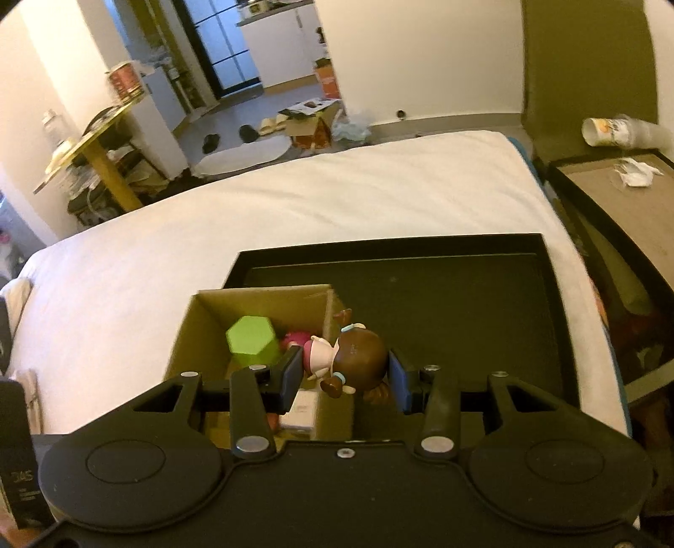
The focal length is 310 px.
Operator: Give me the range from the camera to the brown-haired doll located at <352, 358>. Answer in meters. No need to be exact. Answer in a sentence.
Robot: Relative to the camera, the brown-haired doll located at <352, 358> sits at a depth of 0.12 meters.
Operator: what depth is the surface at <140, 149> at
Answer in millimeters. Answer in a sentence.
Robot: From the lens, the surface at <140, 149> is about 1323 millimeters away.
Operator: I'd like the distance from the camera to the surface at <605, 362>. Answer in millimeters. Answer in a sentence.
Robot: In camera coordinates, the surface at <605, 362> has a depth of 223 millimeters.
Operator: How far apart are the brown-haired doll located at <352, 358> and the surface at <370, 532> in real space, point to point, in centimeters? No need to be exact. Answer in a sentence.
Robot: The distance separating the brown-haired doll located at <352, 358> and the surface at <370, 532> is roughly 9 centimeters.
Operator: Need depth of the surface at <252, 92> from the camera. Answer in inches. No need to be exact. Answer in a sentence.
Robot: From the lens, the surface at <252, 92> is about 95 inches away.
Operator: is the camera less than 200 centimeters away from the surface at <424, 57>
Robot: yes
